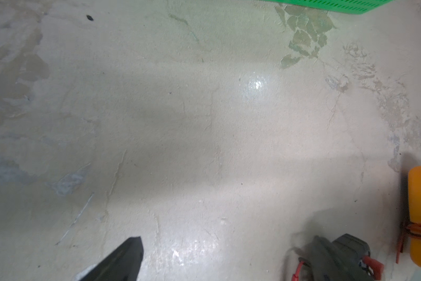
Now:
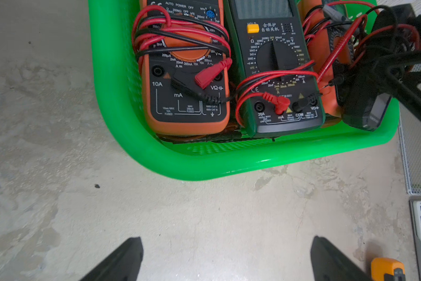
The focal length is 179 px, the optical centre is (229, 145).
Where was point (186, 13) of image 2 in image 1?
out of view
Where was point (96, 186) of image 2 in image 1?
[89, 17]
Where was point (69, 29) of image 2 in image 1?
out of view
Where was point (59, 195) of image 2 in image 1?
[42, 18]
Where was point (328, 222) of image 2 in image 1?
[362, 123]
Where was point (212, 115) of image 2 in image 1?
out of view
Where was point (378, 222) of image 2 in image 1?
[416, 135]
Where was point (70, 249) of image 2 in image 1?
[63, 86]
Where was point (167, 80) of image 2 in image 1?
out of view
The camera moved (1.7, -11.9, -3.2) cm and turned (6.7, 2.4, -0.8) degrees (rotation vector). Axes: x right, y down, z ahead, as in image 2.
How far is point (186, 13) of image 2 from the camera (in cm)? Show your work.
Match in image 1: out of view, so can't triangulate
Depth: about 16.0 cm
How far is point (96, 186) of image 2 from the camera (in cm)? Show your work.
Match in image 1: (89, 17)
Lens distortion: small, but non-square pixels can throw off triangulation
Depth: about 18.0 cm
